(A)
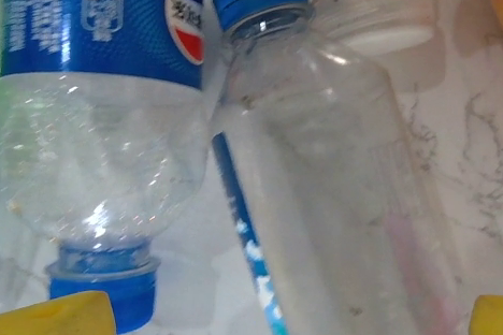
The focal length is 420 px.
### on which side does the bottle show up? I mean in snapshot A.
left

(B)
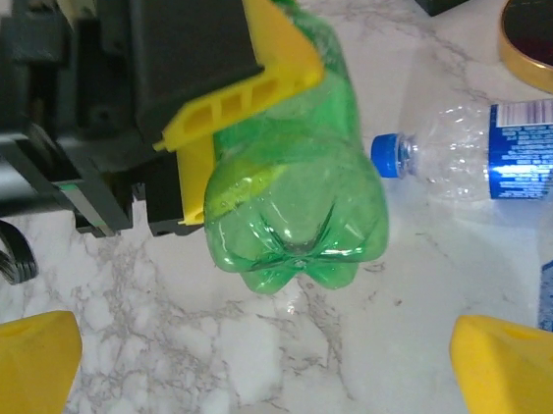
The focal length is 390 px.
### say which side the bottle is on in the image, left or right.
right

